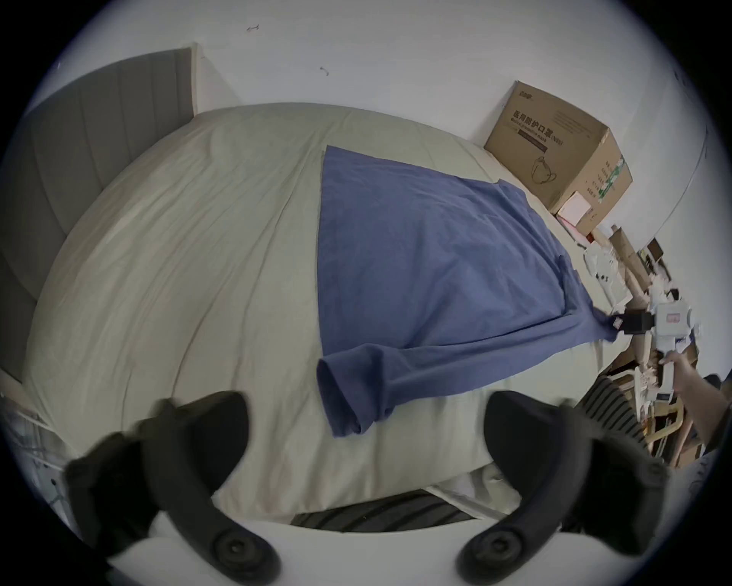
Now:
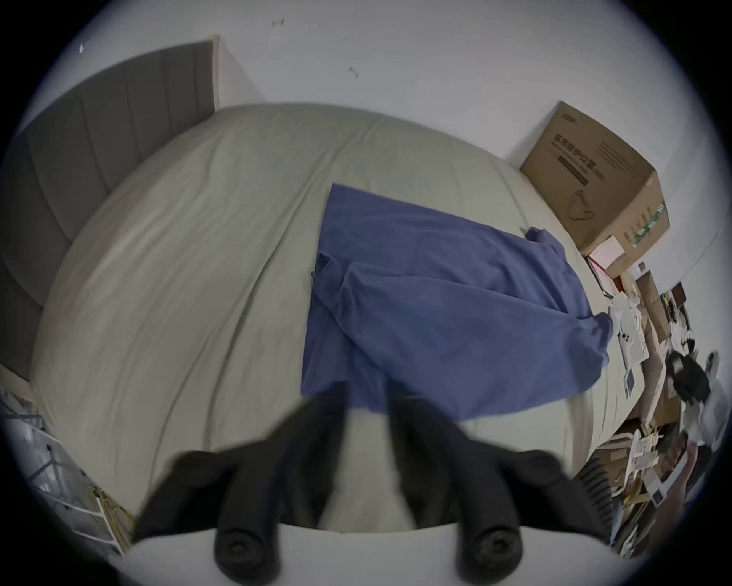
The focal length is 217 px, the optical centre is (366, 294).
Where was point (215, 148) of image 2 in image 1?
[209, 138]
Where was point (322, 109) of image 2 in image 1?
[299, 106]
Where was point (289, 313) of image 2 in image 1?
[313, 234]
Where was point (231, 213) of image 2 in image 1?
[242, 176]
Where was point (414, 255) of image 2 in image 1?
[406, 197]
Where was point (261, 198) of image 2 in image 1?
[267, 166]
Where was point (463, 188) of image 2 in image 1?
[434, 158]
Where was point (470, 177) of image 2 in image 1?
[439, 151]
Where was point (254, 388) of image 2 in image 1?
[289, 292]
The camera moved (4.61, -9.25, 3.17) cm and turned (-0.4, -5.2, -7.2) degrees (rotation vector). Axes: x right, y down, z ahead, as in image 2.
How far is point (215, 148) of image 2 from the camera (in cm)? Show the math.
Same point in image 1: (209, 138)
Lens distortion: too large to triangulate
Depth by eye ~ 34.7 cm
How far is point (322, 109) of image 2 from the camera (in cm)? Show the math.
Same point in image 1: (299, 106)
Lens distortion: too large to triangulate
Depth by eye ~ 59.2 cm
